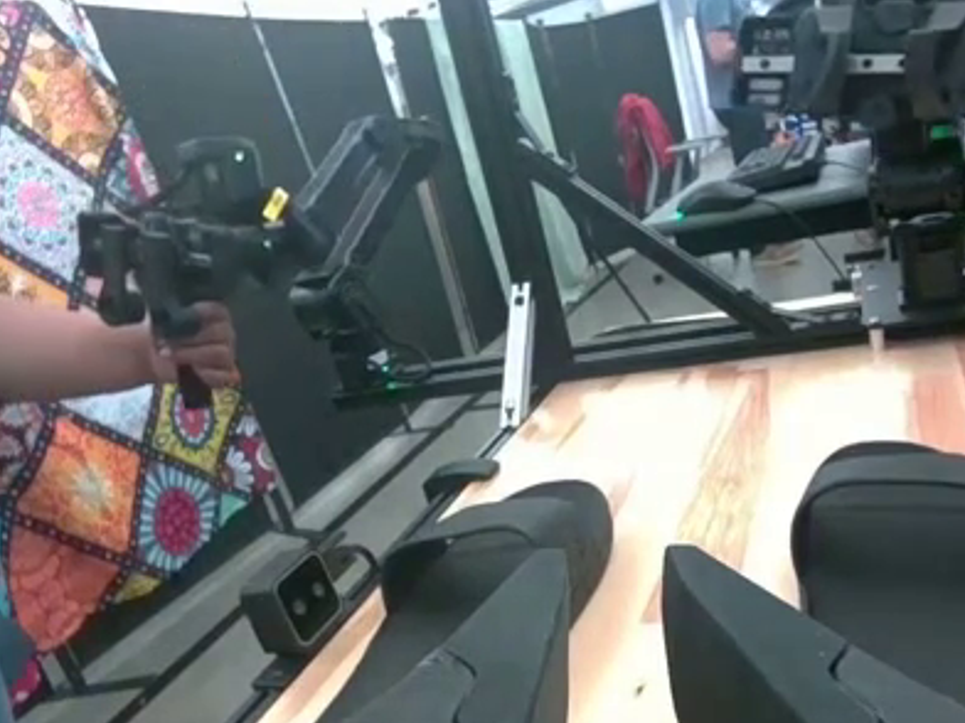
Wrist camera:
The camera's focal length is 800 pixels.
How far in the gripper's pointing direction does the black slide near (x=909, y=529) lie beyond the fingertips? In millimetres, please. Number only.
223
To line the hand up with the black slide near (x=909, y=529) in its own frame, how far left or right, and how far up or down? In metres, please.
right: 0.153 / down: 0.108
